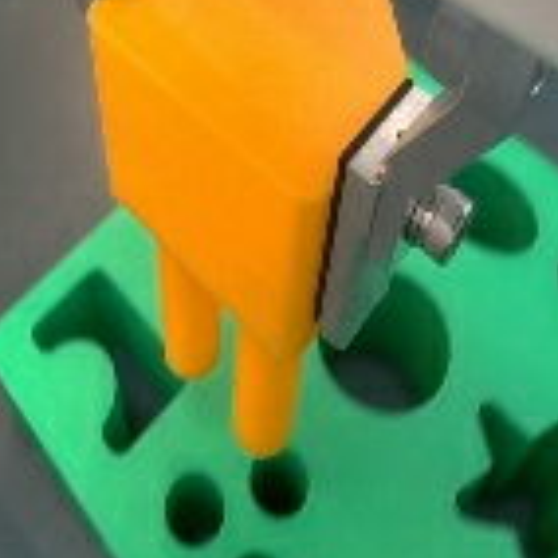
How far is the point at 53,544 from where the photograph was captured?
0.841 ft

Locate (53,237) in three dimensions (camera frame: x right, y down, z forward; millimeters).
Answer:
(-127, -18, 333)

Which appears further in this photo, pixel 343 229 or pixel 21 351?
pixel 21 351

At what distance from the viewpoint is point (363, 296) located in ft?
0.416

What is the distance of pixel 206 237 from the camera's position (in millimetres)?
137

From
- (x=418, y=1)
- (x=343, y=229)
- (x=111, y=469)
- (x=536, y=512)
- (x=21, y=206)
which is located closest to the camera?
(x=343, y=229)

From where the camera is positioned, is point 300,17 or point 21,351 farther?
point 21,351

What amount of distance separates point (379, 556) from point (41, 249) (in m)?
0.219

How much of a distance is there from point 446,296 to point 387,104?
0.151m

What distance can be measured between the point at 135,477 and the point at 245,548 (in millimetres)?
45

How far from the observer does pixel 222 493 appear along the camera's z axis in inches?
8.71

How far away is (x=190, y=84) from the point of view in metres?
0.123

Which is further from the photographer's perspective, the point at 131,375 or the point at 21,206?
the point at 21,206

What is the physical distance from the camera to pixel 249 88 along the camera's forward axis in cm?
12.3

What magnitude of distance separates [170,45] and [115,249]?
15.1cm

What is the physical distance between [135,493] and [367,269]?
0.437 feet

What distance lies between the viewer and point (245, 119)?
11.9cm

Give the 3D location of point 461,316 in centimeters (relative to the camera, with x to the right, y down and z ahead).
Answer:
(7.4, 1.2, 26.1)

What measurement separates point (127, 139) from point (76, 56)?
0.962ft

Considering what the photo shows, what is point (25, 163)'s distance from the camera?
0.357 m

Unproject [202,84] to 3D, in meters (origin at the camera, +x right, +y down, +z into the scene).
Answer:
(-0.015, -0.029, 0.123)

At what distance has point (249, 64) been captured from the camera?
0.416 feet

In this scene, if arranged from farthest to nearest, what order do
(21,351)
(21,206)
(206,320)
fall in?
(21,206) → (21,351) → (206,320)
